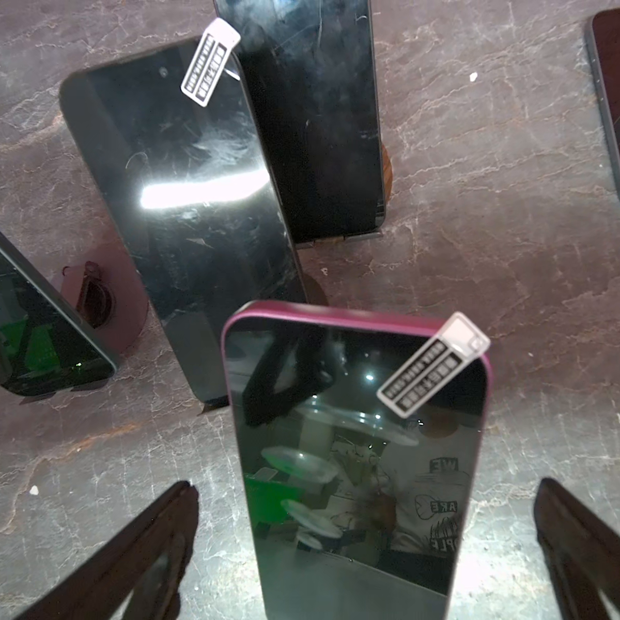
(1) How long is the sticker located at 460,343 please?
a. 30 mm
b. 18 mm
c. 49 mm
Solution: a
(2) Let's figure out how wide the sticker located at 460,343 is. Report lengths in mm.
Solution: 10 mm.
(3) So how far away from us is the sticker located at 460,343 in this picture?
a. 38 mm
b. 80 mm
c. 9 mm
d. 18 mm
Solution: b
